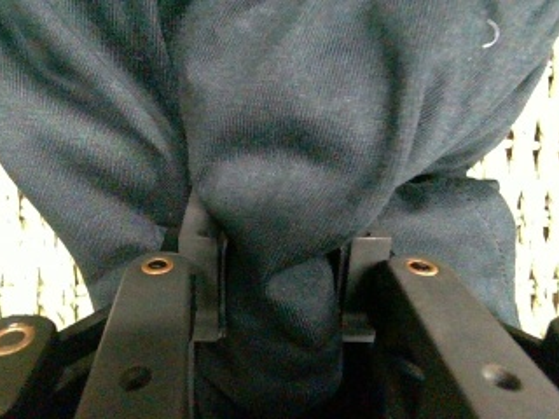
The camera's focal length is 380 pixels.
Measured in 3D, the distance from the surface at 310,278 to the dark garment located at 285,131 is 3 cm.
The camera sees the surface at 112,173 at a depth of 9 cm.
Of the surface at 556,330 and the surface at 381,254, the more remote from the camera is the surface at 381,254.
The range from the camera to the dark garment located at 285,131 is 8 cm.
